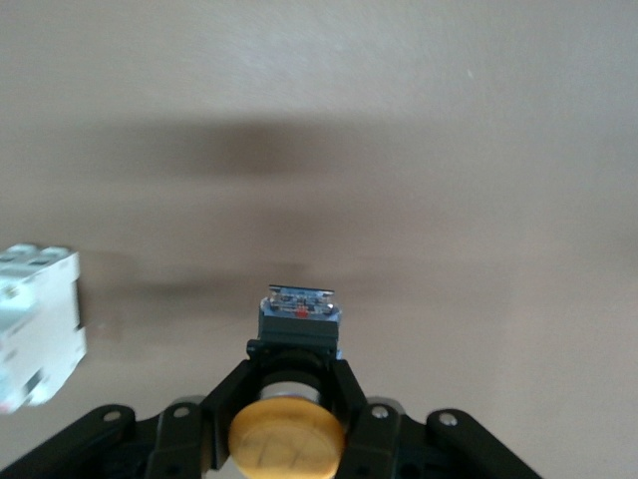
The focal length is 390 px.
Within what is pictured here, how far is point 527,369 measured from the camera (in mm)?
283

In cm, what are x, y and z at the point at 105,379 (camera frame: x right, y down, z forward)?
(-14.4, 9.2, 25.5)

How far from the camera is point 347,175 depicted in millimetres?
223

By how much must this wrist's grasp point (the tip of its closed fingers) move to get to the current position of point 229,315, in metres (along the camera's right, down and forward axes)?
(-0.048, -0.012, 0.083)

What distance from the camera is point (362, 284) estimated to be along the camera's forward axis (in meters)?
0.247

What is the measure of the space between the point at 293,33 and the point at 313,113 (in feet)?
0.132

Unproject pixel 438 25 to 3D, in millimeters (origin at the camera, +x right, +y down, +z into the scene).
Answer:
(61, -113, 200)

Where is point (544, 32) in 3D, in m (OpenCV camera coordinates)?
(0.120, -0.112, 0.206)

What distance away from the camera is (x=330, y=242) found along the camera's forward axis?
236mm

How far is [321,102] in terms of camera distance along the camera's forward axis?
8.20 inches

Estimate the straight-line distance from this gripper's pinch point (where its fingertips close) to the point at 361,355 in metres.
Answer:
0.110

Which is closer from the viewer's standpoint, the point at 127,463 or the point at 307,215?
the point at 127,463

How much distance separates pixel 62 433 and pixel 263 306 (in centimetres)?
8.5

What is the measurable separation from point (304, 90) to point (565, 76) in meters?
0.147

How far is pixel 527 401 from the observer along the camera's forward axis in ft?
0.962

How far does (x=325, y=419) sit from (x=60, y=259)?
17.6cm

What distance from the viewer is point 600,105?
0.222 metres

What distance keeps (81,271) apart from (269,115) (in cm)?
14.5

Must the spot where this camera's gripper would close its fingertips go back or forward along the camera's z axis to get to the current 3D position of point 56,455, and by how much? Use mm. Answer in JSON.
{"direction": "back", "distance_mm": 74}

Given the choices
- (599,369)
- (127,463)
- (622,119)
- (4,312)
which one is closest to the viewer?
(127,463)

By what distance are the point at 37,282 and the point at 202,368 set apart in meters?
0.113

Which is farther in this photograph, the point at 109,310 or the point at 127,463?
the point at 109,310

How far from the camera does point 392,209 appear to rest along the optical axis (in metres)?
0.232

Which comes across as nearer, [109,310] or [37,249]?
[37,249]

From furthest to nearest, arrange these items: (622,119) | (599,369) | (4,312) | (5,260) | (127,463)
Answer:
(599,369)
(622,119)
(5,260)
(4,312)
(127,463)

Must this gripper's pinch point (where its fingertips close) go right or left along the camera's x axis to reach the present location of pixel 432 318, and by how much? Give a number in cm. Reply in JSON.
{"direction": "right", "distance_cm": 8.6}

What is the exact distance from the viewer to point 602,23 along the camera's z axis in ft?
0.678
